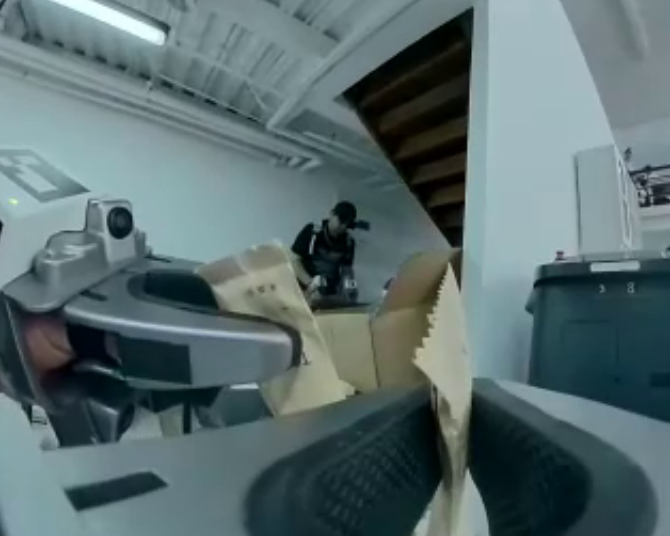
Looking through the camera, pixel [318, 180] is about 408 centimetres away.
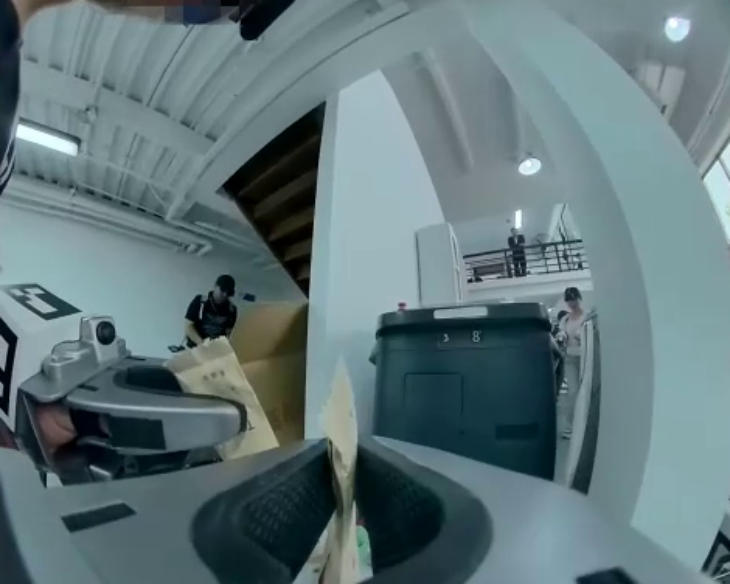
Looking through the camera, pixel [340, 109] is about 114 centimetres away.
